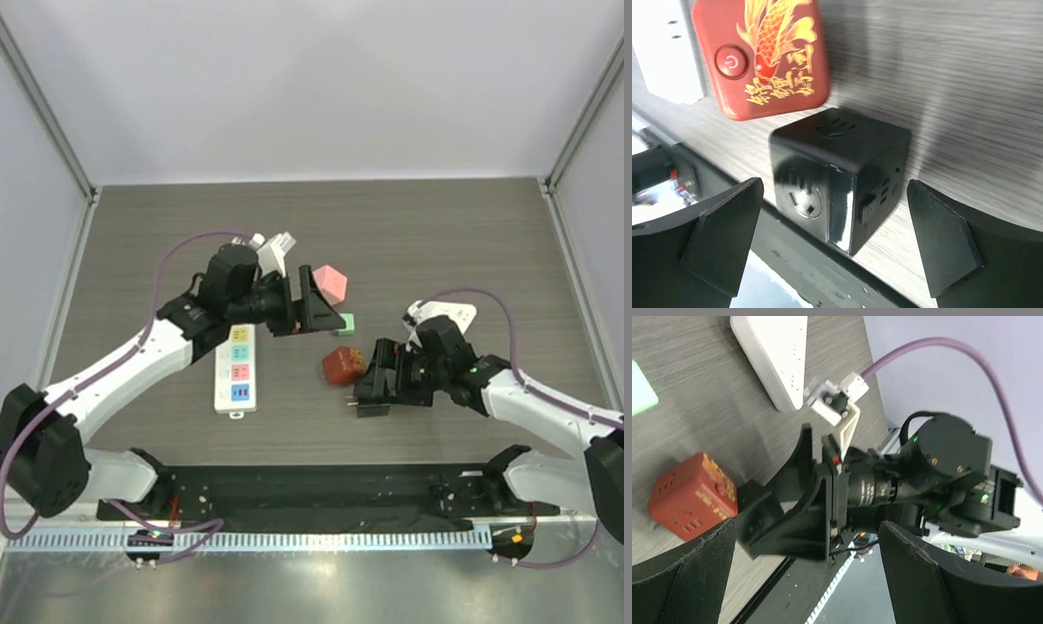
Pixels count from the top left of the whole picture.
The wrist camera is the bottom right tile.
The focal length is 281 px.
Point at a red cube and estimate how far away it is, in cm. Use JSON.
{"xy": [690, 497], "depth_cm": 23.5}
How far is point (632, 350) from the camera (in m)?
0.253
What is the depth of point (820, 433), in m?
0.476
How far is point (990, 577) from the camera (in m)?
0.070
